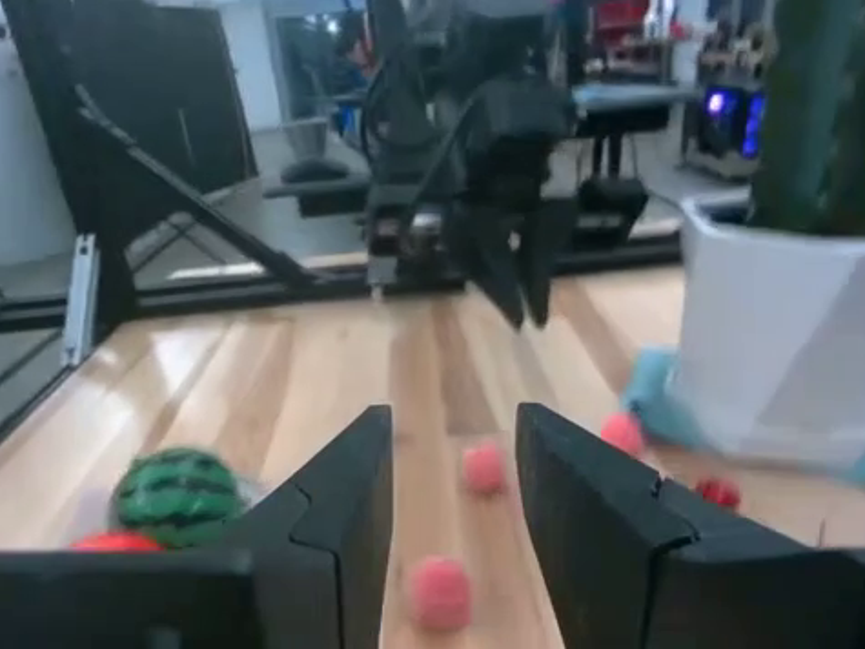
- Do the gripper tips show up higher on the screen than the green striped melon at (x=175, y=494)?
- yes
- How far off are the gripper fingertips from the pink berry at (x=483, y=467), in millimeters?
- 263 mm
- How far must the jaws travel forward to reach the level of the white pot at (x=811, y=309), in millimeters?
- 198 mm
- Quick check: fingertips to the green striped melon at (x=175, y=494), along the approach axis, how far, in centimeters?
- 13.7 cm
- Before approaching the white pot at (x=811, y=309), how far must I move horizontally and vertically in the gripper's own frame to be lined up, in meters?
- 0.207 m to the right, 0.045 m down
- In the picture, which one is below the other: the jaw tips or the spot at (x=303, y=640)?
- the spot at (x=303, y=640)
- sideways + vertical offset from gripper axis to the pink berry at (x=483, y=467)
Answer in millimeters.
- 40 mm to the right, 151 mm down
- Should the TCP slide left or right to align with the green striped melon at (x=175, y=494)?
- left
